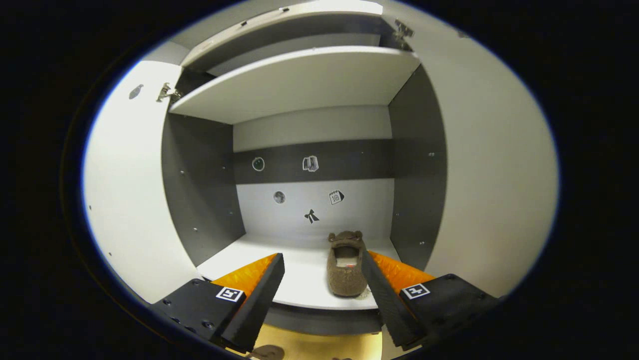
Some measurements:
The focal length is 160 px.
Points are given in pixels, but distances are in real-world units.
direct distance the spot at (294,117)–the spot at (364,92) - 21.4 cm
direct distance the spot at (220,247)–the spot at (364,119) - 58.7 cm
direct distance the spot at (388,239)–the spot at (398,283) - 39.2 cm
